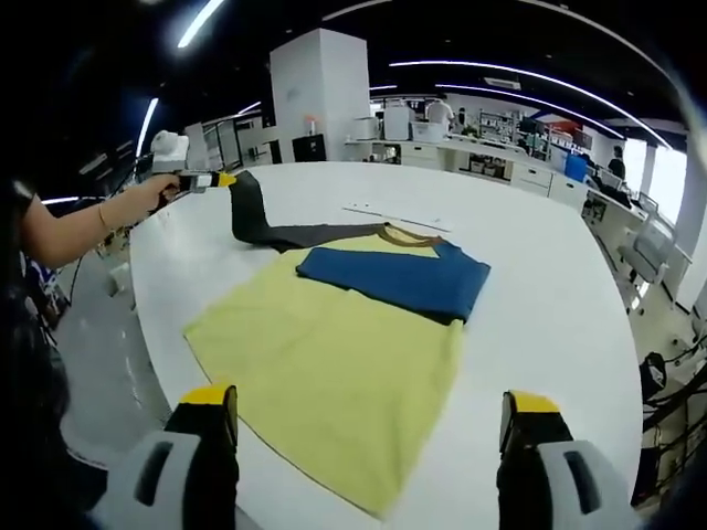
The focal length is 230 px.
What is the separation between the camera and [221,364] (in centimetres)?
24.6

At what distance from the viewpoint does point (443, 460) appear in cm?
15.7

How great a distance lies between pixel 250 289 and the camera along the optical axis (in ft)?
1.184

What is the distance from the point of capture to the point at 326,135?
2.406 metres

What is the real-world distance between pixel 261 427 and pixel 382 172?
0.984 meters

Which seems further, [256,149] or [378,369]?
[256,149]

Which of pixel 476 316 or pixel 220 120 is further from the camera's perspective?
pixel 220 120

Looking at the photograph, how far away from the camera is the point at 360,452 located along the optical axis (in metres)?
0.170

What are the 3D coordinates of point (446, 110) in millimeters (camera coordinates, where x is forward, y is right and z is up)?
(3302, 1535, 3249)

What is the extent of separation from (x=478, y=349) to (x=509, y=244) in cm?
30.2

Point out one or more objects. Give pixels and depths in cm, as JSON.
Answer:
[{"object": "brown collar", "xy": [400, 234], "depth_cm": 46.2}, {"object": "dark grey sleeve", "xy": [265, 226], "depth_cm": 47.9}, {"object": "white table", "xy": [530, 319], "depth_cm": 27.2}]

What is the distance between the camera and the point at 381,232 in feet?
1.544

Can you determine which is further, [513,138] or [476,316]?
[513,138]

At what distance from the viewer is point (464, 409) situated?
0.195 meters

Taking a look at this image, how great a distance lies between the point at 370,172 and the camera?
938mm

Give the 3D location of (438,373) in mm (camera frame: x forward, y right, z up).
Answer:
(229, 78, -97)

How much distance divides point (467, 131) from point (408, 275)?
18.172 ft

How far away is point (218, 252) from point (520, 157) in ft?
9.566
